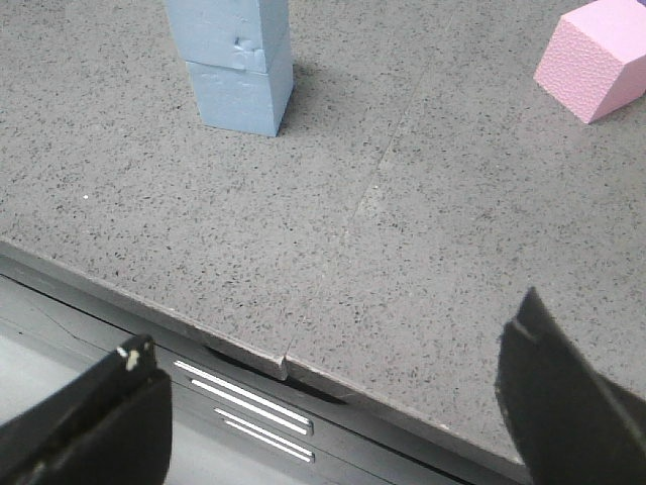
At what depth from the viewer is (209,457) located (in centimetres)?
104.6

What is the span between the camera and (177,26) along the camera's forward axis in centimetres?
31.2

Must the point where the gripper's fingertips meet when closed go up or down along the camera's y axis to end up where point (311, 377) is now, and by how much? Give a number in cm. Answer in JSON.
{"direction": "down", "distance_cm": 5.6}

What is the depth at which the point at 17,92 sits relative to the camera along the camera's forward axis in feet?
1.327

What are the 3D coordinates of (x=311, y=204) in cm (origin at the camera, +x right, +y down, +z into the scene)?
(-0.6, -1.8, 35.0)

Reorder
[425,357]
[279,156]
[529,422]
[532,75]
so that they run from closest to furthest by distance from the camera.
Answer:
[529,422] → [425,357] → [279,156] → [532,75]

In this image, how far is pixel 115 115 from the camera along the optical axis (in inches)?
15.44

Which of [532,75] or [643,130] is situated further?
[532,75]

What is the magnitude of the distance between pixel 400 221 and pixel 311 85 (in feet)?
0.482

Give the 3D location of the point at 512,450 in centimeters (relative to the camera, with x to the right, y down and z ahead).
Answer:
(10.2, 11.6, 26.7)

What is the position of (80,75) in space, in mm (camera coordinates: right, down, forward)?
(-199, -129, 415)

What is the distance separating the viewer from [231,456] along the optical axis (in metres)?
1.046

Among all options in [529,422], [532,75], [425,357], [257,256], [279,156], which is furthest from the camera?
[532,75]

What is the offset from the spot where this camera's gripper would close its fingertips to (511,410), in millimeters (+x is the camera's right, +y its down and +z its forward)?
(38, 7, -8)

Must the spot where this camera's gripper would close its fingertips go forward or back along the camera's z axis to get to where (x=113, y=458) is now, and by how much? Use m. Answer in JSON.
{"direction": "back", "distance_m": 0.025}

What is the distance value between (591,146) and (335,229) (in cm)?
20.8

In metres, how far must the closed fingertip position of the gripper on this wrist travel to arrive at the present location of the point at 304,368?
0.184

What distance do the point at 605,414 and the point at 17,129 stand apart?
42.6cm

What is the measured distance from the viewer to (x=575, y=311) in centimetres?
30.9

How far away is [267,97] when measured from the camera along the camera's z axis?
34.8cm

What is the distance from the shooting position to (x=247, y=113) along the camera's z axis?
1.195 feet

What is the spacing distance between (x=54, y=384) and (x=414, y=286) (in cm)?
109.3

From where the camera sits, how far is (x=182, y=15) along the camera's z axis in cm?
30.5

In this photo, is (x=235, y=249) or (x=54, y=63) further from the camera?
(x=54, y=63)

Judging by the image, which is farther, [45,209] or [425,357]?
[45,209]

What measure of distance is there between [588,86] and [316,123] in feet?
0.671

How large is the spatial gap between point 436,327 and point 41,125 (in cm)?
32.9
